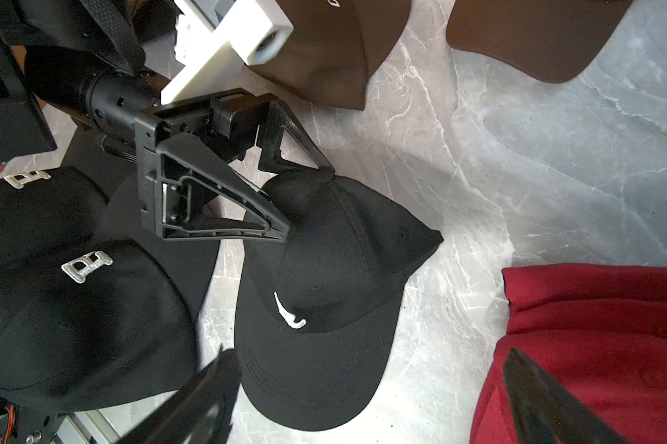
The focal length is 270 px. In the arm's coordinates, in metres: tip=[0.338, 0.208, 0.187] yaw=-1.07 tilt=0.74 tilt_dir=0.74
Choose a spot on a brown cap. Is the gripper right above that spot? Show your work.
Brown cap: at (542, 24)
Where the gripper would land: (409, 315)
Gap right in the picture ≈ 0.138 m
Gap up in the picture ≈ 0.258 m
Picture right, in the arm's axes = (cos(yaw), sin(yaw)) = (cos(-1.07), sin(-1.07)) = (0.480, -0.877)
Picture up, in the arm's axes = (-sin(yaw), cos(yaw)) = (0.877, 0.480)
Move = gap right × picture right + gap up × picture up = 0.138 × (0.480, -0.877) + 0.258 × (0.877, 0.480) = (0.293, 0.003) m
Goal = tip + move = (0.338, 0.208) + (0.293, 0.003) = (0.631, 0.211) m
Distance to move = √(0.293² + 0.003²) = 0.293 m
Lined up (within 0.02 m)? 0.293 ≥ 0.02, so no
